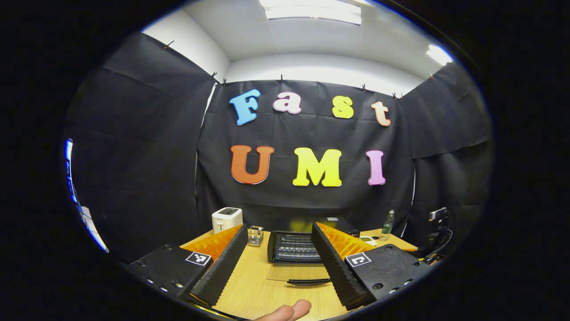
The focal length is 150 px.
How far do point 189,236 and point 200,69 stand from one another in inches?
54.87

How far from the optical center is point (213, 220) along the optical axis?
1.698 ft

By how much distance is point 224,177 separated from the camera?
0.84 meters

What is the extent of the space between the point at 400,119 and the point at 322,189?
3.052 feet

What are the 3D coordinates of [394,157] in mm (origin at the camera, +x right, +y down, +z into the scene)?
(809, -45, 807)

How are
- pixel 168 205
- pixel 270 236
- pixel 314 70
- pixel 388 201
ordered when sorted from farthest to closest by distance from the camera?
1. pixel 314 70
2. pixel 388 201
3. pixel 168 205
4. pixel 270 236

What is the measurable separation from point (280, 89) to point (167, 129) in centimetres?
84.2

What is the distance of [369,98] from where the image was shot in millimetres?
920

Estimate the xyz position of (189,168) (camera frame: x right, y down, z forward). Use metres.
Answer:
(-0.604, 0.041, 0.772)

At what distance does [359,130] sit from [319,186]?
51.9 cm

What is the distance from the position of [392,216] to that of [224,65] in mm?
2010

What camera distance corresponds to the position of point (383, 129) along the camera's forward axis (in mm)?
867

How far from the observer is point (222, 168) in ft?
2.79

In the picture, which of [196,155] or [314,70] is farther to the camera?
[314,70]

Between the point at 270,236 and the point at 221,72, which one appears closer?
the point at 270,236

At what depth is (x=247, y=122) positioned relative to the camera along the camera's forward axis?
919 millimetres

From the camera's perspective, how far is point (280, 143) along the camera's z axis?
888 millimetres

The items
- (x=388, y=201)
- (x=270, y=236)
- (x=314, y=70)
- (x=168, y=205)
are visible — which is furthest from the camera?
(x=314, y=70)

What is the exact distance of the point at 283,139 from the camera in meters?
0.89

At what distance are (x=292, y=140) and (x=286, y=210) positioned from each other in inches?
19.27

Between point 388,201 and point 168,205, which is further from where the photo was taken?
point 388,201

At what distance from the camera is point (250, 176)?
853 mm

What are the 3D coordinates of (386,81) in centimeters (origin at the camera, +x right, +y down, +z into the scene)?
(110.9, -98.8, 97.7)
